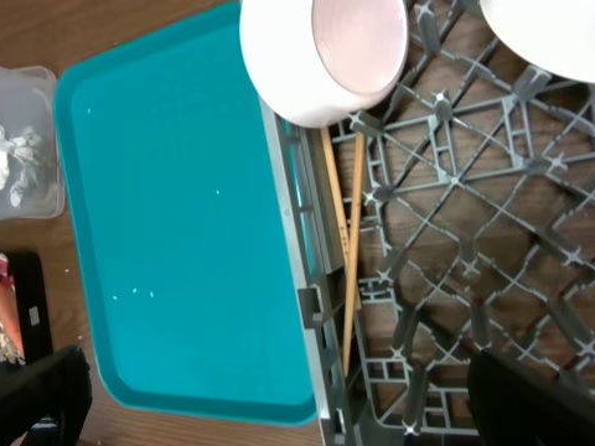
The remaining forward travel before the fingers are even with the teal tray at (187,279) is 30 cm.
To bring the tool in line with the teal tray, nudge it left.
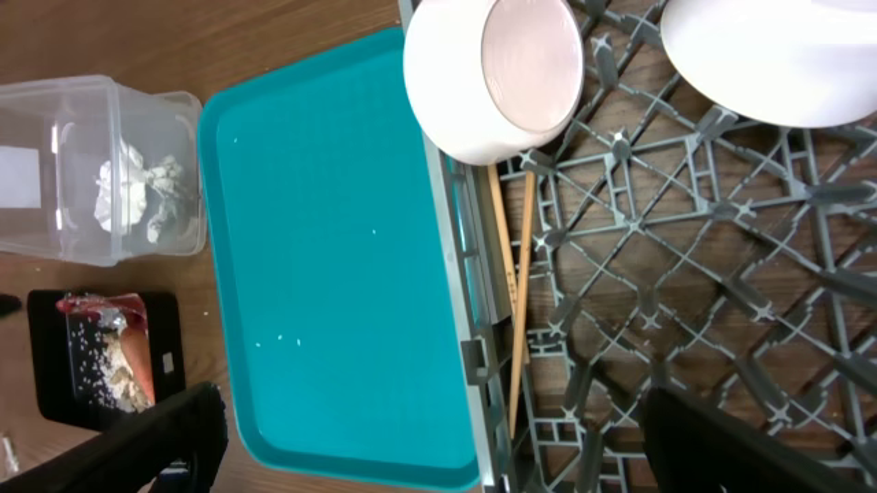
The remaining forward travel before the fingers are even with the teal tray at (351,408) is 26 cm.
To bring the tool in line with the teal tray, nudge it left.
